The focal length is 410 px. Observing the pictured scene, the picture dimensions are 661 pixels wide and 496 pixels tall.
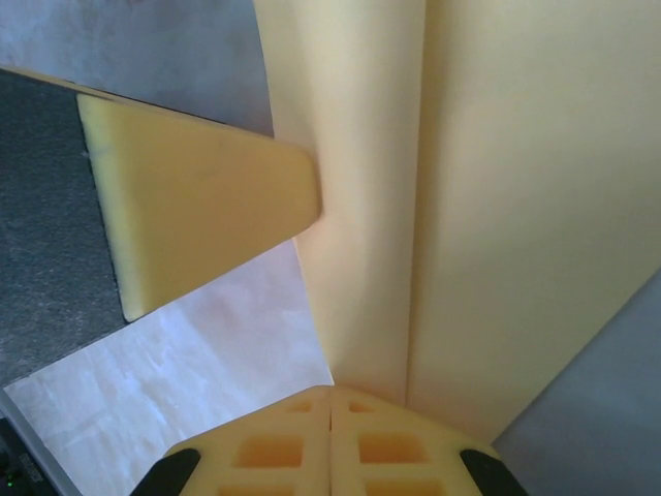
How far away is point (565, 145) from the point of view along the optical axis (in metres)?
0.06

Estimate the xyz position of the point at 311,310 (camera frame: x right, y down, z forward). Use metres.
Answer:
(-0.005, 0.014, 0.099)

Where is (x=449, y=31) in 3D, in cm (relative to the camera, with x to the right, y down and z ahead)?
(2.0, -3.8, 6.9)

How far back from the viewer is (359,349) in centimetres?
8.9

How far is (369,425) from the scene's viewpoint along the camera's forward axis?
7.1 centimetres

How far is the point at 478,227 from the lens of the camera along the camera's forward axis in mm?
72

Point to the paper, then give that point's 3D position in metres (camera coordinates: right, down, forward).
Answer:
[485, 207], at (0.027, -0.008, 0.070)

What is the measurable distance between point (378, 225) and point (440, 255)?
0.52 inches

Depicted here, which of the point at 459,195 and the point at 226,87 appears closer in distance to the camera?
the point at 459,195

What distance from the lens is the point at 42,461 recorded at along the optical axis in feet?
0.98

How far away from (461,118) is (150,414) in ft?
0.56

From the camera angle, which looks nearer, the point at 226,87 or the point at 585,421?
the point at 585,421

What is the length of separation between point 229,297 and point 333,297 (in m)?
0.04

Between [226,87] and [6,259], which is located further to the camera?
[226,87]

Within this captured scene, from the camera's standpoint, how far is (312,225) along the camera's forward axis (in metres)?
0.09

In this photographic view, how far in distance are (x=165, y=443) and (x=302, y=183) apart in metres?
0.14

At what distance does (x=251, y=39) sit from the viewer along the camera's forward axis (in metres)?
0.10

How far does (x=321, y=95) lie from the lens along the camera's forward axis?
82 mm
